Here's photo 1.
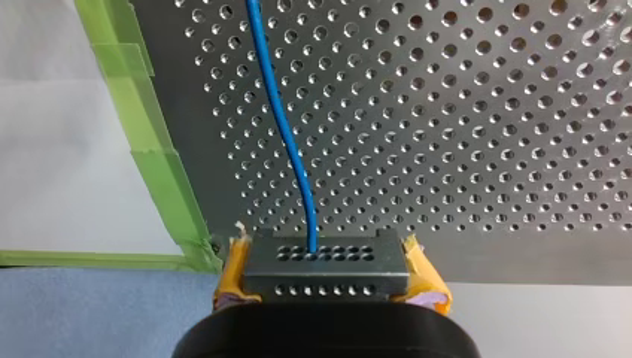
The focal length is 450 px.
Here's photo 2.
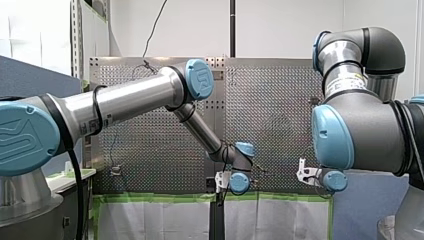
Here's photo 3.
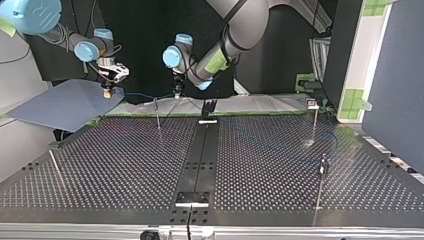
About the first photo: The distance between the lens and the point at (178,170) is 39.2 centimeters.
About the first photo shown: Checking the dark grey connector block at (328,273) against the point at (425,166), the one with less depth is the dark grey connector block at (328,273).
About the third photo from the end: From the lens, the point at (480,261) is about 39.3 centimeters away.
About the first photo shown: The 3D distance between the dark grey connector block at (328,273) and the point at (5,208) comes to 50.0 centimeters.
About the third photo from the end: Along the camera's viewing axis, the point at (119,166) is 40.4 centimeters out.
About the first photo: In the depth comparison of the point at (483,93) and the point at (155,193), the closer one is the point at (483,93).
